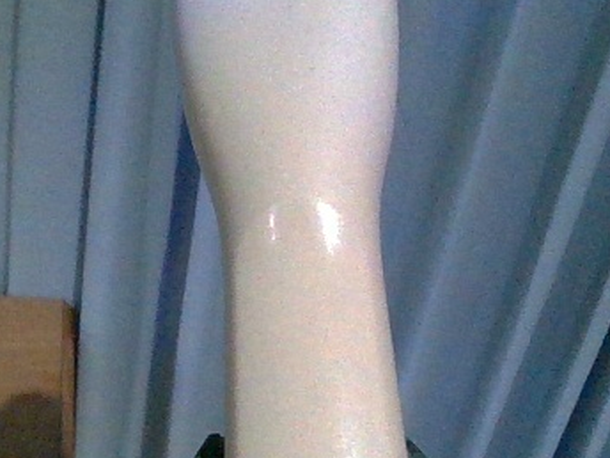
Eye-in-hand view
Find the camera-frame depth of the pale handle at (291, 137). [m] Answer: 0.098 m
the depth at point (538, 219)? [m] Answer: 0.830 m
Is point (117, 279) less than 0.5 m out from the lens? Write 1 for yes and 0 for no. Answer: 0
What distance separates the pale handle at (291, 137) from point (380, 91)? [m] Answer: 0.017 m
